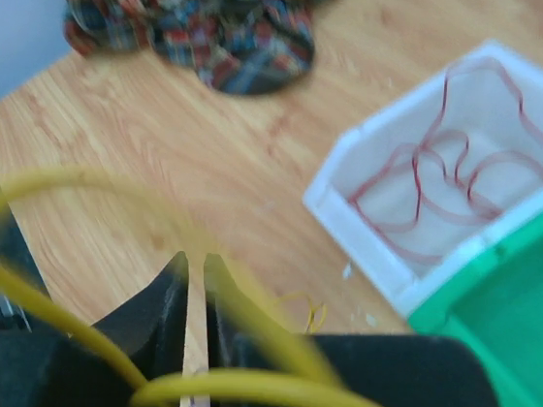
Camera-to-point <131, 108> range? 480 millimeters
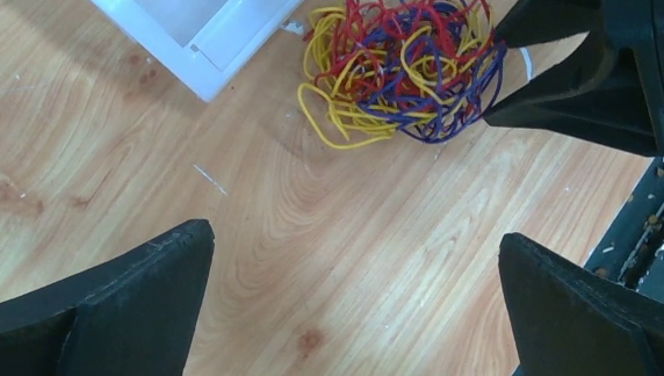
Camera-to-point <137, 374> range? 105 millimeters
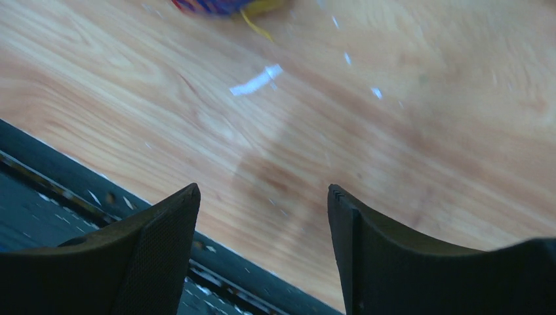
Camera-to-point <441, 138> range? 163 millimeters
